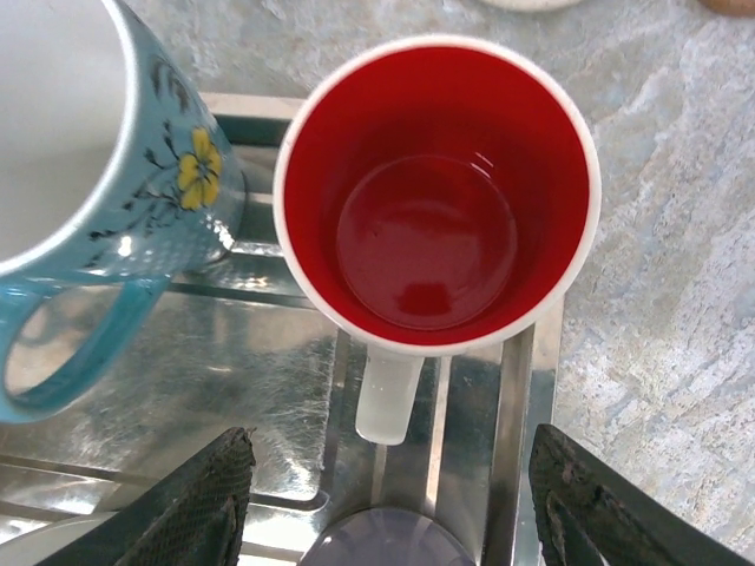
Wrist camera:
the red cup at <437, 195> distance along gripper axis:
0.116 metres
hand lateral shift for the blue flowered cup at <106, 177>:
left: 0.063 metres
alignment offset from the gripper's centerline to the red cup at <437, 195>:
right: 0.019 metres; up: 0.023 metres
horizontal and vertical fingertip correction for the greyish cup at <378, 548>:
left: 0.004 metres; down: 0.107 metres
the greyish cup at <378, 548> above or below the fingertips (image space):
below
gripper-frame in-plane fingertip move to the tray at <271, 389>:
left: 0.050 metres; down: 0.055 metres
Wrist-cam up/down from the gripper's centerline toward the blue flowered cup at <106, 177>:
up
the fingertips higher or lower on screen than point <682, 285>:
lower
